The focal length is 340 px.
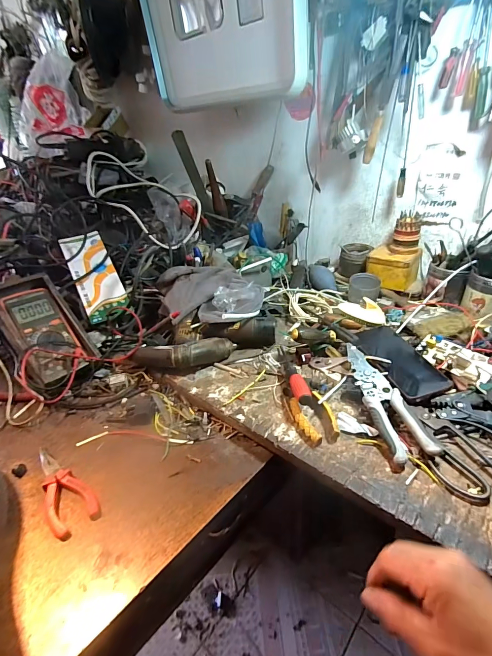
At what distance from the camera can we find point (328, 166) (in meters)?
0.832

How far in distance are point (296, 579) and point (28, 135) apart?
5.135 feet

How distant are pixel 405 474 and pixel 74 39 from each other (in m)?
1.329

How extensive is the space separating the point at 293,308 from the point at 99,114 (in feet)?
3.217

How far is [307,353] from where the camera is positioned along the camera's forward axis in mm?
602

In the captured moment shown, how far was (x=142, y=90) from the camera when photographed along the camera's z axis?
985 mm

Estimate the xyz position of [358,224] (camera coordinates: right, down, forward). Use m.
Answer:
(0.285, -0.262, 0.859)

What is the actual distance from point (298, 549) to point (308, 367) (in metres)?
0.599

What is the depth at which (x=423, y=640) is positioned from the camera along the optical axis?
254mm

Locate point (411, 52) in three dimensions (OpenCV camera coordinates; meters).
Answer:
(0.294, -0.489, 0.600)

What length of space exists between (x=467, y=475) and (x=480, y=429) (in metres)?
0.081

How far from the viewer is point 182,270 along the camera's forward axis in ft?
2.314

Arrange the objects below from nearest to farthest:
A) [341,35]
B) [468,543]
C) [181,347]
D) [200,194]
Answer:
[468,543], [181,347], [341,35], [200,194]

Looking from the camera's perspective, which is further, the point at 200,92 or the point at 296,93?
the point at 200,92

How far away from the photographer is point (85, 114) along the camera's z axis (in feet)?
3.670

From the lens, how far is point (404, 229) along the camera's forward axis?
0.740 meters

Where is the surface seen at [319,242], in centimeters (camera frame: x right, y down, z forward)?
(20.6, -24.1, 95.4)

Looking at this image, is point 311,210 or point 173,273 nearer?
point 173,273

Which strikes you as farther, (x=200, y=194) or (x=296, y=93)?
(x=200, y=194)

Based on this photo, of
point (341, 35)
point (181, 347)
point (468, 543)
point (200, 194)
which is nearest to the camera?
point (468, 543)

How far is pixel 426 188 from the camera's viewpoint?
71.7 centimetres

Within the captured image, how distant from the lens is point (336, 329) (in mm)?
610

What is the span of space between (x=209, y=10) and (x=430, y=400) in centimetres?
91.1
